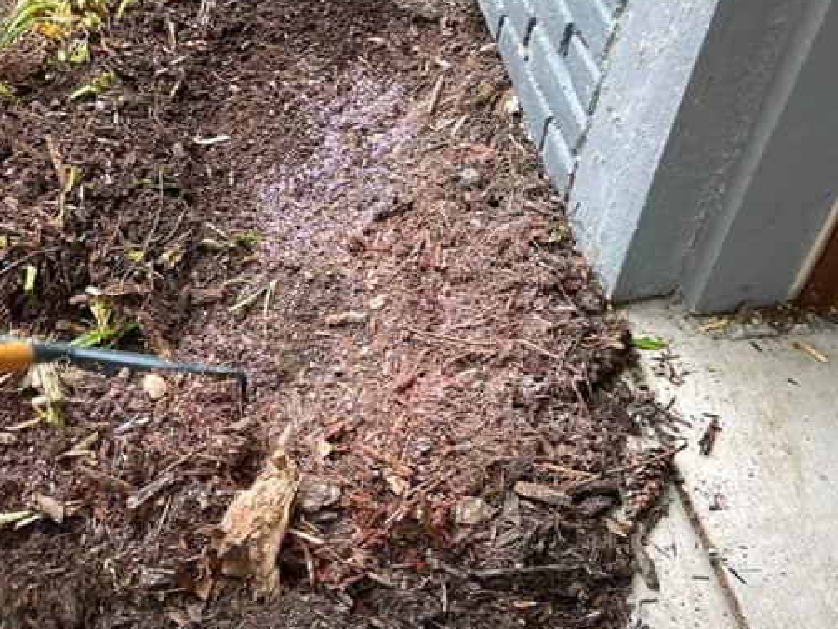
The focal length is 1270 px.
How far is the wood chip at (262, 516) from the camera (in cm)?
178.0
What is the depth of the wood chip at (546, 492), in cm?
188.3
